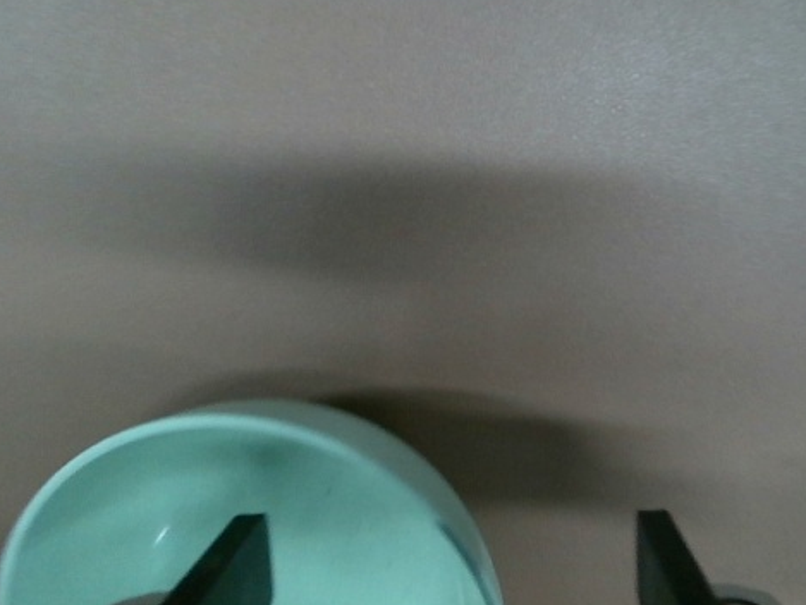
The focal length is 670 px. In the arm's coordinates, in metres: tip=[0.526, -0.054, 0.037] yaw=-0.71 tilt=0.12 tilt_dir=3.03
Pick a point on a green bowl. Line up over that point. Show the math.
Green bowl: pixel (385, 588)
Going straight down, the gripper lands at: (455, 524)
Gap right in the image: about -0.028 m
Gap up in the image: about -0.044 m
Image right, in the arm's axes = (cos(yaw), sin(yaw)) = (cos(-0.71), sin(-0.71)) = (0.758, -0.652)
Image up, in the arm's axes = (-sin(yaw), cos(yaw)) = (0.652, 0.758)
Move = gap right * image right + gap up * image up = -0.028 * (0.758, -0.652) + (-0.044) * (0.652, 0.758) = (-0.050, -0.015) m
New position = tip + move = (0.526, -0.054) + (-0.050, -0.015) = (0.476, -0.069) m
Length of the move = sqrt((-0.050)^2 + (-0.015)^2) = 0.052 m
Lined up already (within 0.02 m)? 0.052 >= 0.02, so no
